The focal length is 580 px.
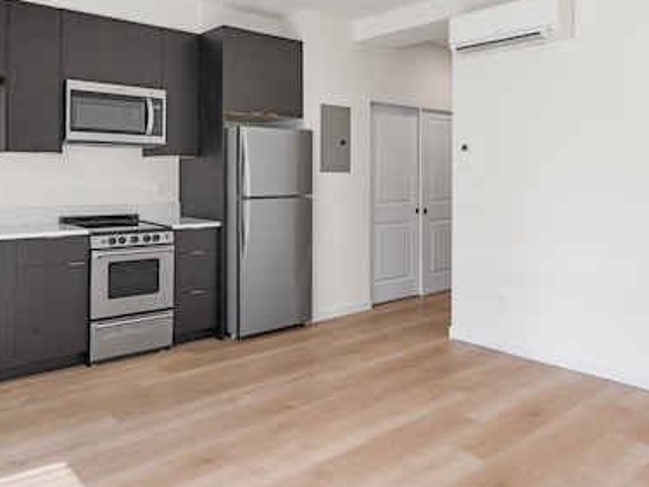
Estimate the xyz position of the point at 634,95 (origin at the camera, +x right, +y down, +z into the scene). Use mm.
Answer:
(1877, -917, 3674)

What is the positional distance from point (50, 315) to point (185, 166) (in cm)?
170

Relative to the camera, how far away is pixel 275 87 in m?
4.70

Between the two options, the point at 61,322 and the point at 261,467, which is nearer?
the point at 261,467

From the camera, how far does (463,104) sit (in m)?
4.56

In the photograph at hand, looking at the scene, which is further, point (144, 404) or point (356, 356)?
point (356, 356)

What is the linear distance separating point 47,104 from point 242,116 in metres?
1.76

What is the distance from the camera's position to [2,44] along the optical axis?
3.43 metres

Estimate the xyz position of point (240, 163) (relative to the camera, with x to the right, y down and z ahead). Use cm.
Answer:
(-65, -63, 440)

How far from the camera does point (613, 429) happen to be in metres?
3.22

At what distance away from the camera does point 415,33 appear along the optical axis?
501 centimetres

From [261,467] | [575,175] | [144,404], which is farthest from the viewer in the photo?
[575,175]

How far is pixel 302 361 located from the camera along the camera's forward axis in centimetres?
411

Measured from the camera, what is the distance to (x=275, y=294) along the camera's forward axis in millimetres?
4743

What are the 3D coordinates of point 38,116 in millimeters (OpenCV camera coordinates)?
(-1926, -851, 3658)

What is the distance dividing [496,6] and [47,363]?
12.8 ft

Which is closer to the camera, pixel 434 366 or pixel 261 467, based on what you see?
pixel 261 467

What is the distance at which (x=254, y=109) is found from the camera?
4.59 m

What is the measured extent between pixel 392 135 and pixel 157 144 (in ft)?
8.37

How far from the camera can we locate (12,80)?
3.52 meters

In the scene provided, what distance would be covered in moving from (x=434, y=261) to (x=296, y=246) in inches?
84.7

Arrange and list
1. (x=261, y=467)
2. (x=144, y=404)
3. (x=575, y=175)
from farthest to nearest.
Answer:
1. (x=575, y=175)
2. (x=144, y=404)
3. (x=261, y=467)

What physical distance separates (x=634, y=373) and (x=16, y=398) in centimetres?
367
